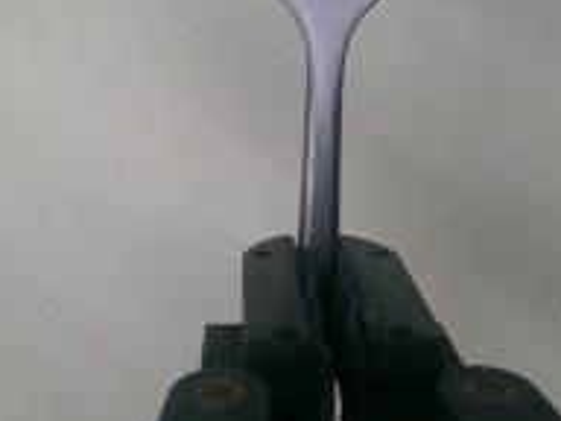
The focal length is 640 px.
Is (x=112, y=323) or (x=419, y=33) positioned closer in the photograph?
(x=419, y=33)

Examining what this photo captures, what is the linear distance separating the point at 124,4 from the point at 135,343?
0.09 metres

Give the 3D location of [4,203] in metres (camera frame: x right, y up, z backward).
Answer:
(-0.083, 0.002, -0.189)

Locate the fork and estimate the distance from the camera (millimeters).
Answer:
(319,77), 84 millimeters

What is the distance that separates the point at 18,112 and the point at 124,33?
41 millimetres

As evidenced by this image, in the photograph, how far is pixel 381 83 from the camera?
0.16 m

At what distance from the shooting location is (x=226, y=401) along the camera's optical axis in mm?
67

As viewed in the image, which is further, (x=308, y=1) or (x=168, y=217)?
(x=168, y=217)

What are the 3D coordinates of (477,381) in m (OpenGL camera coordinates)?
(0.022, -0.019, -0.071)

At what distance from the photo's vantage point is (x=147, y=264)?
17.7 centimetres

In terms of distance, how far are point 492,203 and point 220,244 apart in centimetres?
6.9

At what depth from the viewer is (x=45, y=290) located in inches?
7.33

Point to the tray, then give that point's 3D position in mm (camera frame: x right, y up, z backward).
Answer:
(7, 121), at (-81, 26, -187)

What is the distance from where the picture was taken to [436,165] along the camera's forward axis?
155mm

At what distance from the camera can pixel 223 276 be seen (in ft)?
0.56

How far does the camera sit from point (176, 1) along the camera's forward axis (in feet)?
0.56

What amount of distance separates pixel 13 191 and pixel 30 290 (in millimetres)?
30

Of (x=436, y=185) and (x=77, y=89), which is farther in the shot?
(x=77, y=89)

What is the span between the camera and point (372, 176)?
6.26 inches
